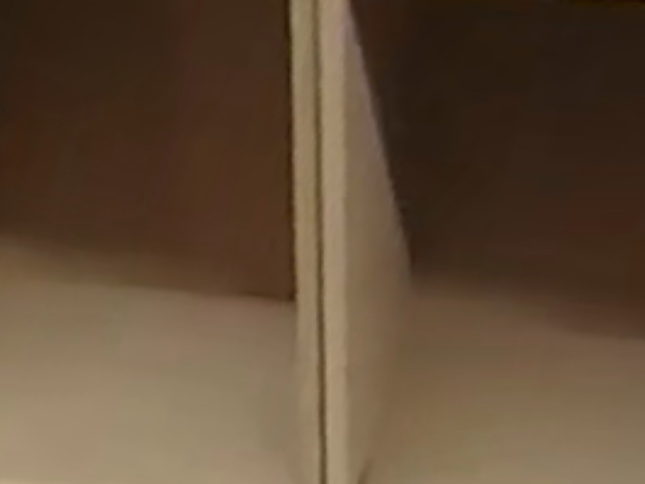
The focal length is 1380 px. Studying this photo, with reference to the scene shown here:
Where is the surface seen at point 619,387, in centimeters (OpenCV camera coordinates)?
(6.6, 3.3, 30.4)

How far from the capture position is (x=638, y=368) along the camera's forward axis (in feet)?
1.029

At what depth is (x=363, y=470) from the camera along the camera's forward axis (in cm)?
28.0

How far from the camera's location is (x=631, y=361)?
319mm

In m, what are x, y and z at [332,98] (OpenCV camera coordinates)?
(0.002, -0.024, 0.235)

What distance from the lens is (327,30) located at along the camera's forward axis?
230 millimetres

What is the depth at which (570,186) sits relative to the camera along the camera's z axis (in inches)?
14.89

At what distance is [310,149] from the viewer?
240 millimetres

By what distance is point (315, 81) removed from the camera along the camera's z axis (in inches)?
9.24

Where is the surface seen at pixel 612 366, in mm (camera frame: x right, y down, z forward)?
(67, 29, 315)

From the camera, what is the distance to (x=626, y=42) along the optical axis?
0.369 metres

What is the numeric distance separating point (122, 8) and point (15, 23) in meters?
0.026

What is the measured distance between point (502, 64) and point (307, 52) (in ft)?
0.547

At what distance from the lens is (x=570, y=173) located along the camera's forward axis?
1.243 feet
